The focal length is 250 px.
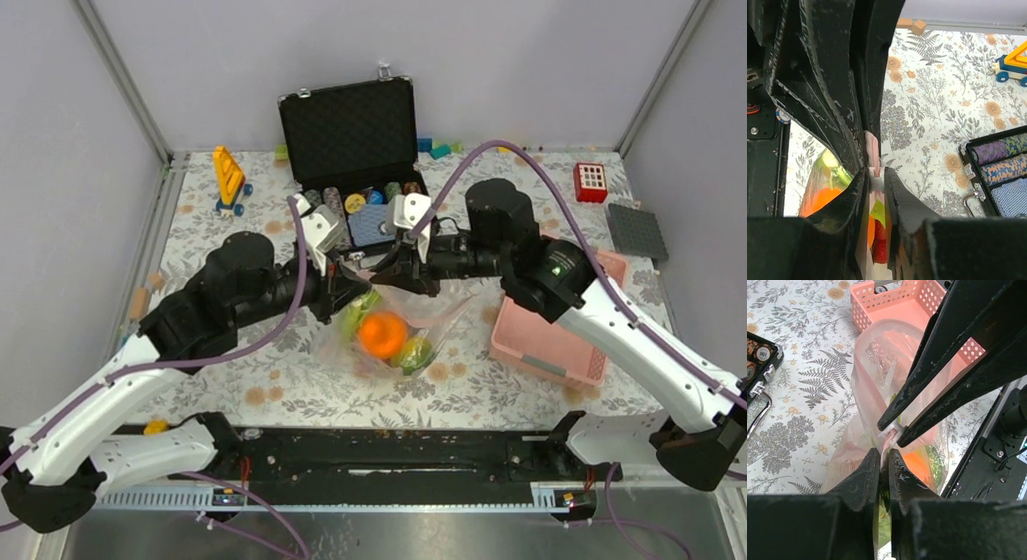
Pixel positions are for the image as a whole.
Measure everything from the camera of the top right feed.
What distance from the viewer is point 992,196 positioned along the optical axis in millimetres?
472

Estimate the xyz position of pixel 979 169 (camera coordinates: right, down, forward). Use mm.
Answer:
(178, 57, 492)

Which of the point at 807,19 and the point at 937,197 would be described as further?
the point at 937,197

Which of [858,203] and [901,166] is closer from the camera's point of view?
[858,203]

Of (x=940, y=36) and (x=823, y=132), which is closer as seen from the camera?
(x=823, y=132)

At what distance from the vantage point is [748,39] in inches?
4.90

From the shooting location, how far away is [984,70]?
2.135 ft

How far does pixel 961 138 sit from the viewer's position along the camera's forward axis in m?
0.56

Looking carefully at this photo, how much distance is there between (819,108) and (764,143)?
0.40m

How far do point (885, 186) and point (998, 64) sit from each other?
61.2 centimetres

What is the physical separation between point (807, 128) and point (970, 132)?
18.61 inches

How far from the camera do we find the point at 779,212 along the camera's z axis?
1.446 feet

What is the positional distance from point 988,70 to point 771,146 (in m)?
0.55

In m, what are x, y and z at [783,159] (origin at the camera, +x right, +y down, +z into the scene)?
(-0.201, 0.038, 0.481)

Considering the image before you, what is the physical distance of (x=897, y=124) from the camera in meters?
0.55

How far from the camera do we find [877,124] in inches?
5.67

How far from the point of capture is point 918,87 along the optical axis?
0.60m
